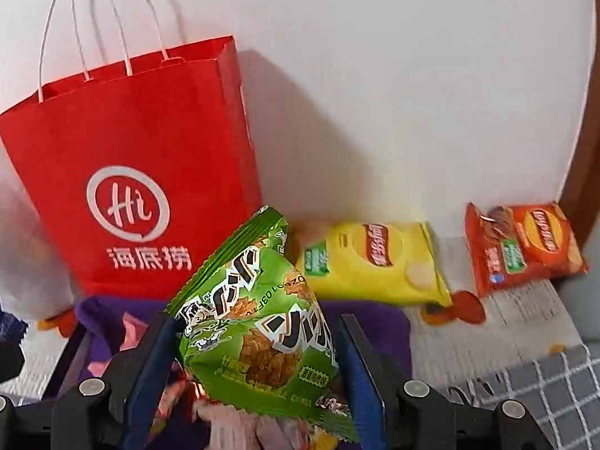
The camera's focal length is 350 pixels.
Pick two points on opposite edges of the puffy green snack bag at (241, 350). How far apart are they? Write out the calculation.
Real size ≈ 4.3 cm
Edges: (188, 371), (324, 318)
Size in the image = √((324 − 188)² + (371 − 318)²) = 146 px
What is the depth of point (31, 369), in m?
0.34
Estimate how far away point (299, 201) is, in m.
0.42
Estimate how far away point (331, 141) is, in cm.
36.6
